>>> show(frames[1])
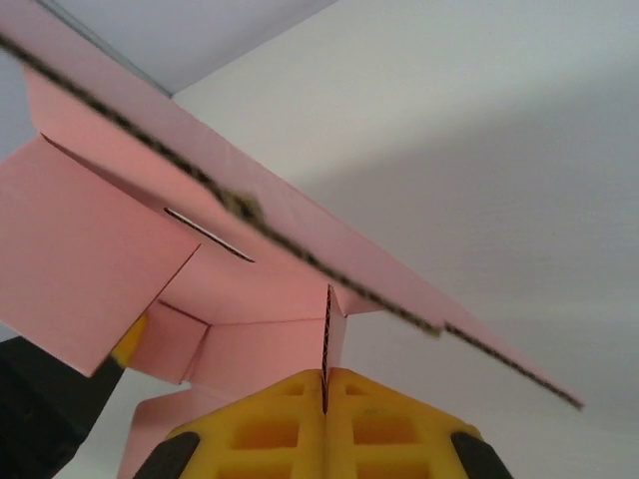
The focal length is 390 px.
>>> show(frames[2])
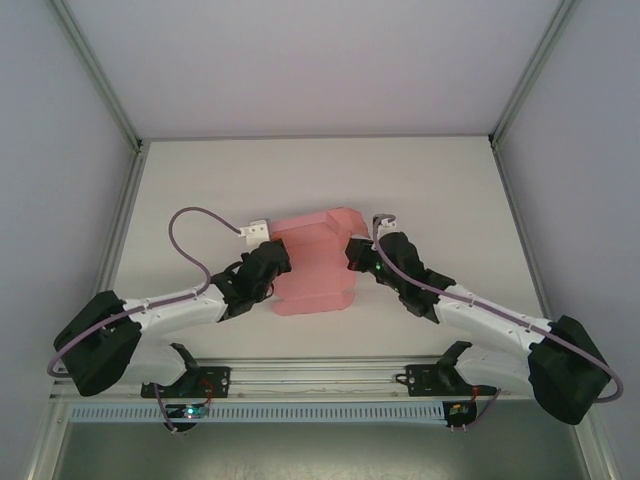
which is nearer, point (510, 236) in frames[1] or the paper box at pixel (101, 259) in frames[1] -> The paper box at pixel (101, 259) in frames[1] is the nearer one.
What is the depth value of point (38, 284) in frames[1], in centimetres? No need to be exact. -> I'd say 8 cm.
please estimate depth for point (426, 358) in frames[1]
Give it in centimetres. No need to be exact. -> It's roughly 23 cm from the lens.
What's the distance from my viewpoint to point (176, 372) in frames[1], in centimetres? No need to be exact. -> Approximately 22 cm.
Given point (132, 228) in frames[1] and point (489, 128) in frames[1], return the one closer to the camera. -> Going with point (132, 228) in frames[1].
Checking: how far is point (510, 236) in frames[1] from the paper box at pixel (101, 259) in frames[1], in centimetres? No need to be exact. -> That's roughly 22 cm.
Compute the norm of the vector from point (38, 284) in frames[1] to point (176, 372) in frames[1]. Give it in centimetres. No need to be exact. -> About 15 cm, straight-line.
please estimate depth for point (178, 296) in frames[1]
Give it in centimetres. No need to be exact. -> I'd estimate 20 cm.
